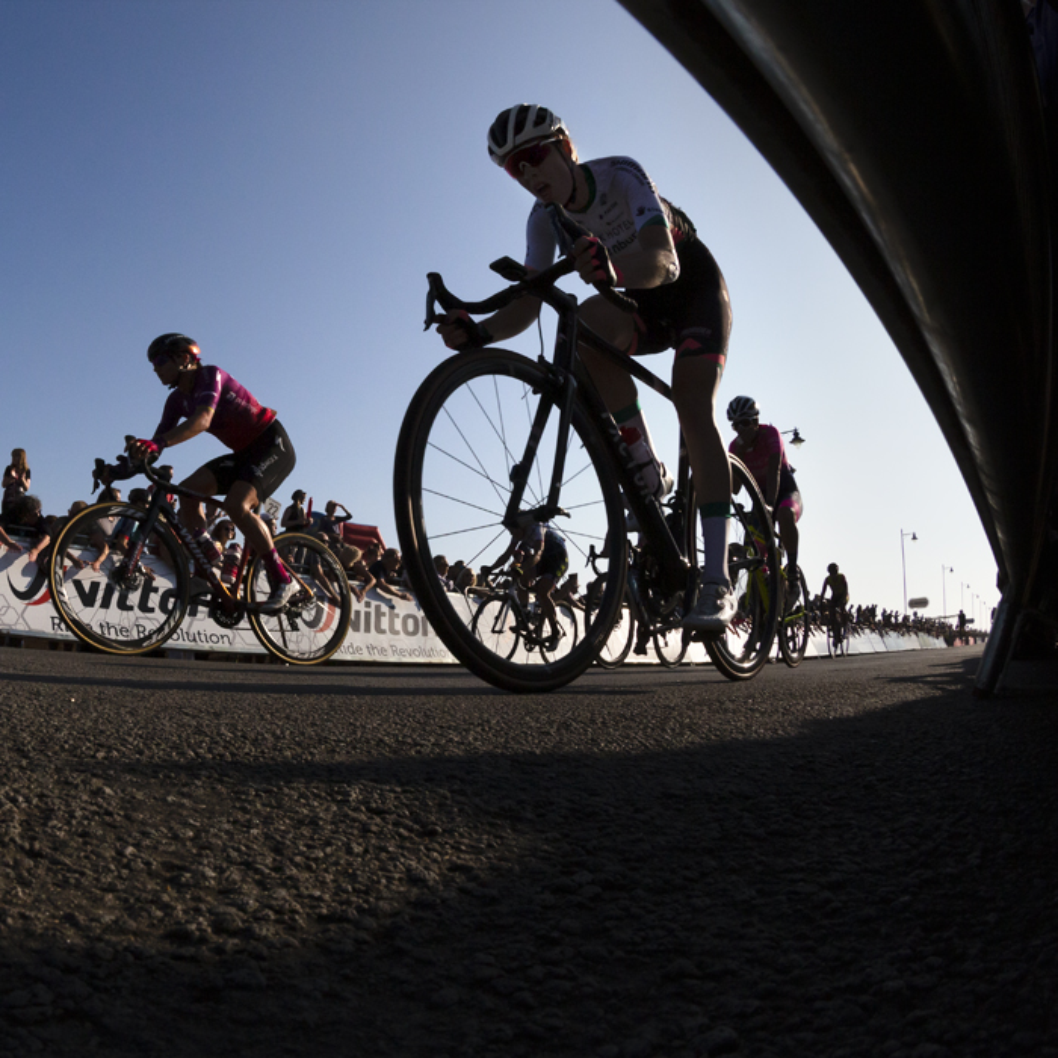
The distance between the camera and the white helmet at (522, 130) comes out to 3.24 m.
